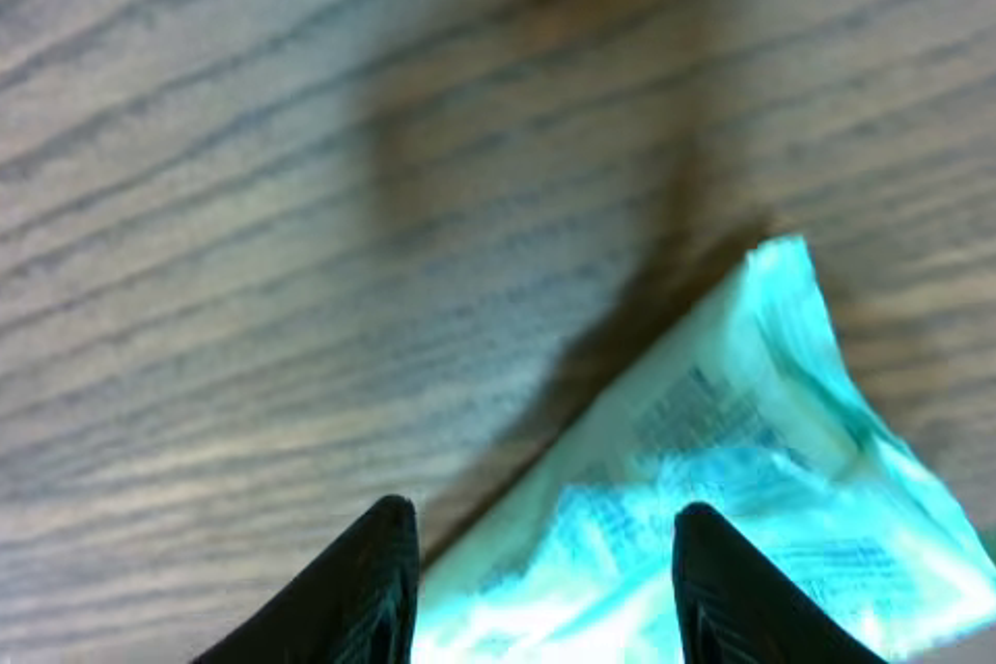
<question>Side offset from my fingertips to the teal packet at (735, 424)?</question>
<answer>3.0 cm right</answer>
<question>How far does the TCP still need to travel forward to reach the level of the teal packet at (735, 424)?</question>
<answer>1.9 cm</answer>
